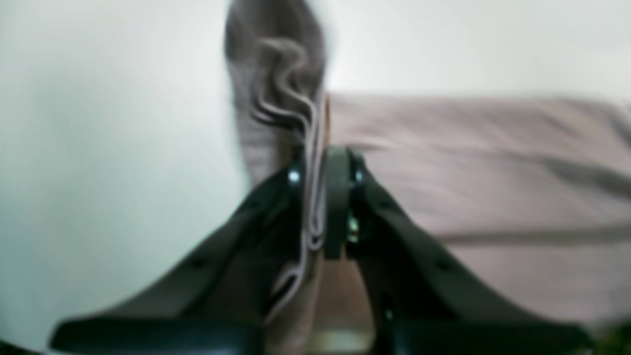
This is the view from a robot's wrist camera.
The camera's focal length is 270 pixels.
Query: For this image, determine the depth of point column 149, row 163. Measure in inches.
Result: Roughly 7.6 inches from the viewpoint.
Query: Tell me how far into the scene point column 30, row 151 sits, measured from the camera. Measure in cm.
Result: About 19.2 centimeters from the camera.
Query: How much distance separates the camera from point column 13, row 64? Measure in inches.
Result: Approximately 8.0 inches.
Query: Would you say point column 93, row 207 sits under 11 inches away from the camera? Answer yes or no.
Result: yes
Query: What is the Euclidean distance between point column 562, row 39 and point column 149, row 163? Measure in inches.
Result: About 13.1 inches apart.
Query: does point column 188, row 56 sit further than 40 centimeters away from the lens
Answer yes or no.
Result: no
